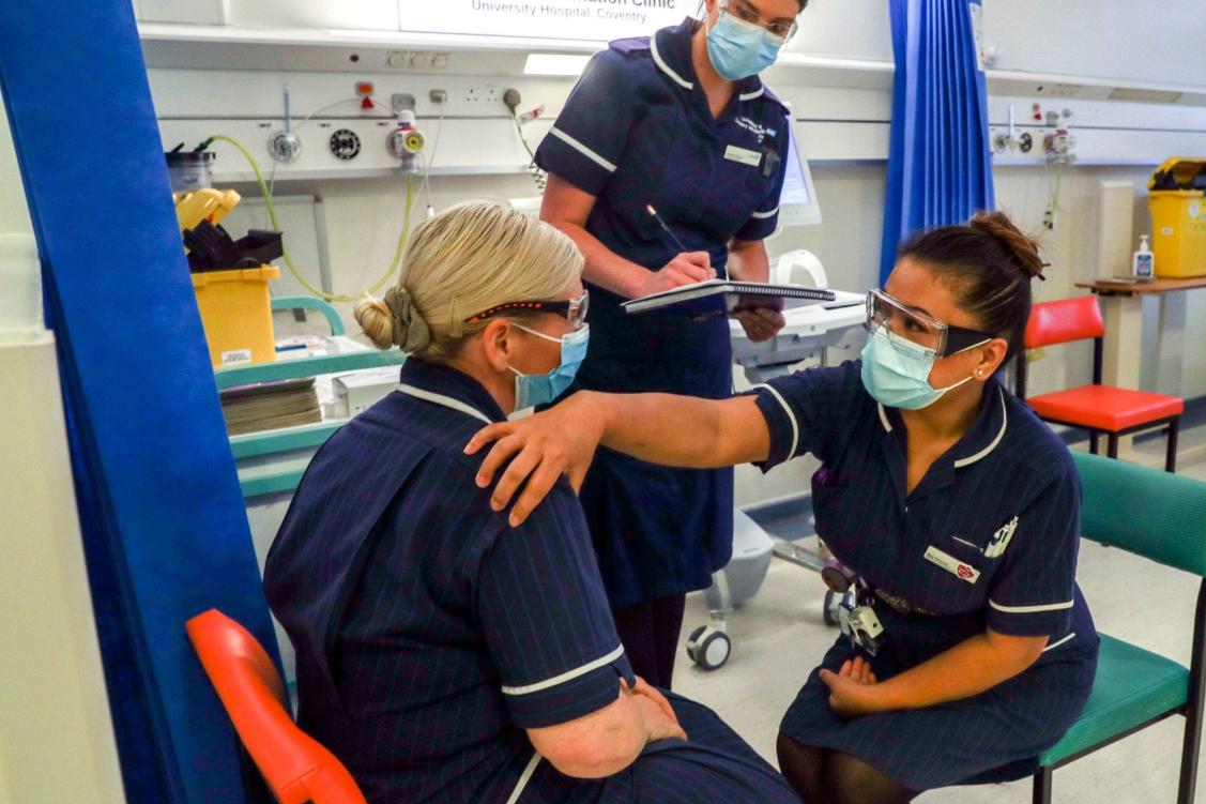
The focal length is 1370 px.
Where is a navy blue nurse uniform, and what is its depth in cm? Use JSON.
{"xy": [675, 353], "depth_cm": 207.8}
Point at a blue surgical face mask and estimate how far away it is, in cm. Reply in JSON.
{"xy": [900, 372], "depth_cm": 169.8}
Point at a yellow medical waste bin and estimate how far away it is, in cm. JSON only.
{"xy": [1187, 217], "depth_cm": 397.8}
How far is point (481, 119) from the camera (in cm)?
268.9
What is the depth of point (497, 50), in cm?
258.8
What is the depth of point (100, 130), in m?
1.327
